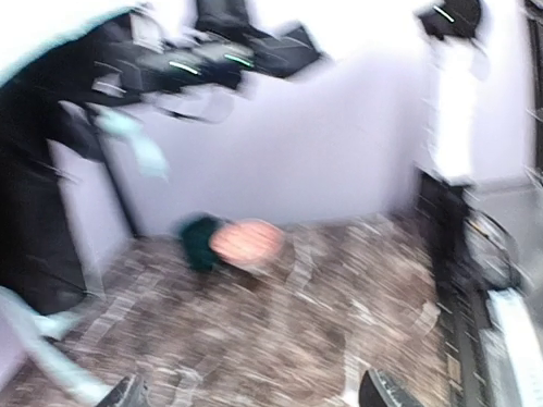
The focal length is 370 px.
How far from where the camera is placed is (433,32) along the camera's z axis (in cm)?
43.4

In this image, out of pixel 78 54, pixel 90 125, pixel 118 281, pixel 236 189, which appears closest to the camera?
pixel 78 54

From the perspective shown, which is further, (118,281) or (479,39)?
(118,281)

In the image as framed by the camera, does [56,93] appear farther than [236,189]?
No

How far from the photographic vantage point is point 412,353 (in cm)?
42.4

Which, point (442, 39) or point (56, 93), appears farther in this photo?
point (442, 39)

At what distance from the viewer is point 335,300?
0.554 meters

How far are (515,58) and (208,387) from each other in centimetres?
79.4

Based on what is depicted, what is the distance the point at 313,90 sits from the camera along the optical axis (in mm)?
725

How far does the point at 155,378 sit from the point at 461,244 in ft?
1.663

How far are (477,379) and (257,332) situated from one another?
12.38 inches

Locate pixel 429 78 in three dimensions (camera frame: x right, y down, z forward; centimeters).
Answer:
(31.1, -24.0, 65.9)

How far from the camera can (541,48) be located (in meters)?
0.551

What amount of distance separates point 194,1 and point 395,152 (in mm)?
534

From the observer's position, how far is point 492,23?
0.578 metres

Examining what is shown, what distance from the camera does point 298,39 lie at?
1.214ft

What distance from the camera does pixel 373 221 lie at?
0.723 m

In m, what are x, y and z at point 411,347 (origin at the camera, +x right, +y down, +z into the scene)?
(0.181, 0.184, 0.432)

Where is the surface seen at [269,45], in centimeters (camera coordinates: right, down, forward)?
(-0.1, -16.2, 36.1)

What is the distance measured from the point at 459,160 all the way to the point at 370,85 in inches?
11.14

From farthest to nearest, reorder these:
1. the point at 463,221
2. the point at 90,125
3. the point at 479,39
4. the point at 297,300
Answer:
the point at 297,300
the point at 463,221
the point at 479,39
the point at 90,125

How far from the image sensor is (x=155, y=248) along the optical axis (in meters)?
0.850

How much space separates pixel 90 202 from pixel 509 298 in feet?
2.972
